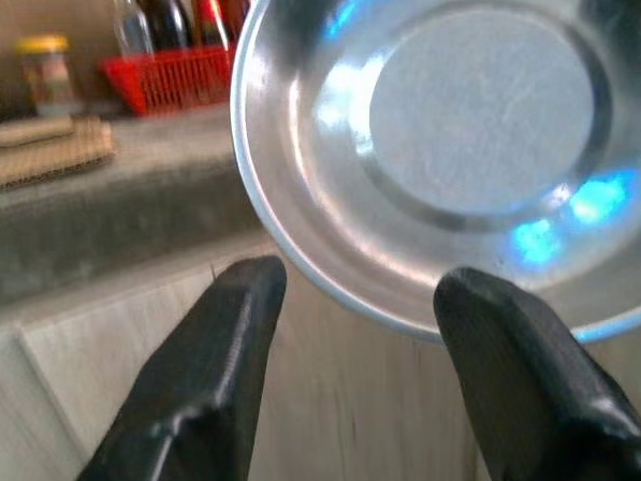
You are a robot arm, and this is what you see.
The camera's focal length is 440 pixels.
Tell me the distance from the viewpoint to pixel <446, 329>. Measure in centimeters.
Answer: 10.0 cm
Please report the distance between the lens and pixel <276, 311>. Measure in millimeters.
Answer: 96 mm
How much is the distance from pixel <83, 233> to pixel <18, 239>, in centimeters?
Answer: 4.2 cm
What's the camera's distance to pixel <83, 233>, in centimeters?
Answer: 35.3 cm
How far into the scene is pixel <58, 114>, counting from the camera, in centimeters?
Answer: 73.6 cm
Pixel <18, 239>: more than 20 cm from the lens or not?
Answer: Yes
